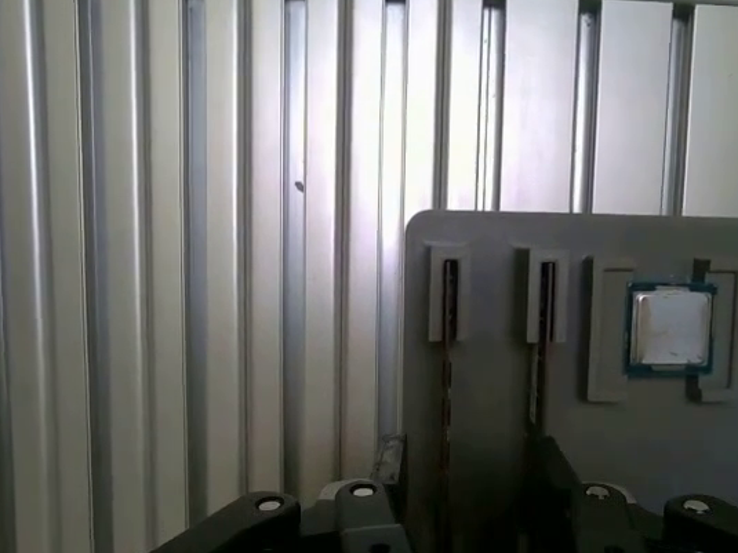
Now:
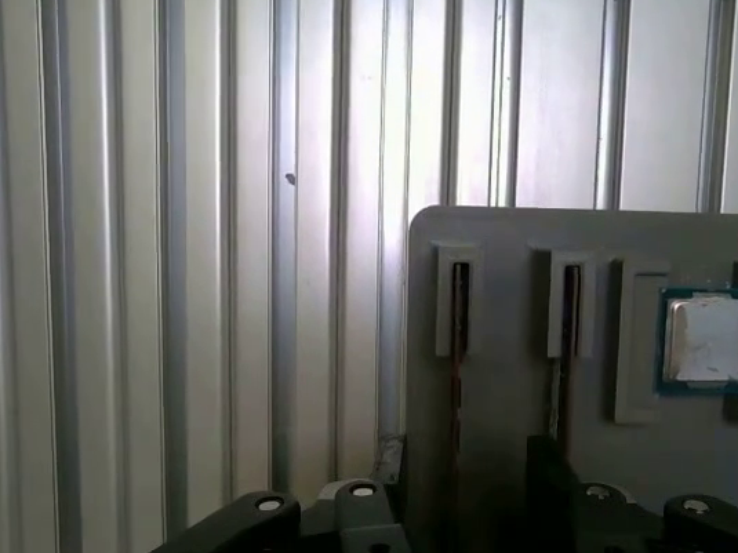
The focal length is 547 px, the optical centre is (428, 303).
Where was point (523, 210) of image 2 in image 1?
[506, 213]
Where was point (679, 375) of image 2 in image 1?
[644, 359]
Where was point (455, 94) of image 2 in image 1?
[446, 111]
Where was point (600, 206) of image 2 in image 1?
[576, 209]
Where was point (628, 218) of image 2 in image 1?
[598, 220]
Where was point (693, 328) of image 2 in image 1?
[656, 318]
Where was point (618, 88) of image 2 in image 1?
[590, 105]
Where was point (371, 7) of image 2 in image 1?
[370, 34]
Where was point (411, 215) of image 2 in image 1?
[407, 219]
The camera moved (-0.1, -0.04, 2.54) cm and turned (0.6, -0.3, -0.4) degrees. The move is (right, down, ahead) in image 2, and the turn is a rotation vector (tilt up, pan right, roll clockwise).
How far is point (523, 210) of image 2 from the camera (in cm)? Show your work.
In image 1: (506, 213)
Lens distortion: small
Without the rotation = (506, 213) rotated by (-0.6, 0.3, 0.4) degrees = (509, 219)
Disparity in x = 509 − 523 = -14 px
Pixels from centre = 509 − 428 = 81 px
Depth = (focal length × move right − pixels from centre × move ahead) ÷ disparity = (547 × (-0.1) − 81 × 2.54) ÷ (-14) = (-54.7 − 205.74) ÷ (-14) = -260.44 ÷ (-14) = 18.6 cm
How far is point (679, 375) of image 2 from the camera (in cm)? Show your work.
In image 1: (644, 359)
Lens distortion: small
Without the rotation = (644, 359) rotated by (-0.6, 0.3, 0.4) degrees = (647, 366)
Disparity in x = 647 − 679 = -32 px
Pixels from centre = 647 − 428 = 219 px
Depth = (focal length × move right − pixels from centre × move ahead) ÷ disparity = (547 × (-0.1) − 219 × 2.54) ÷ (-32) = (-54.7 − 556.26) ÷ (-32) = -610.96 ÷ (-32) = 19.1 cm
